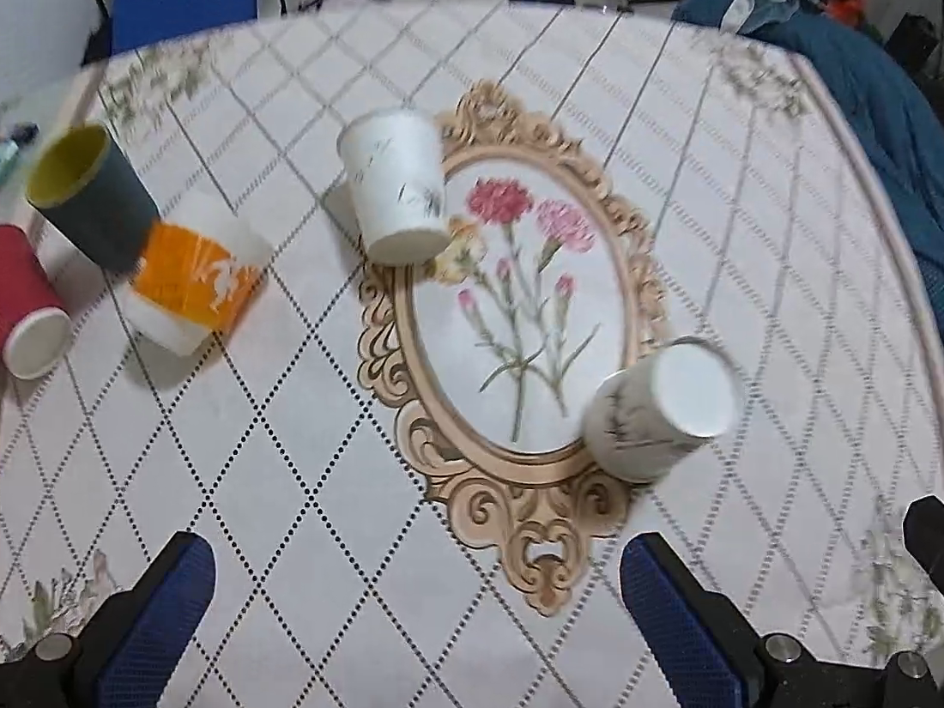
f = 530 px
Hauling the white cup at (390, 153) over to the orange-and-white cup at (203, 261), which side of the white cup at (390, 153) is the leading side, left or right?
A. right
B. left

B

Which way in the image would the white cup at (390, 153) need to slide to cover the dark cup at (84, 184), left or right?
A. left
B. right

A

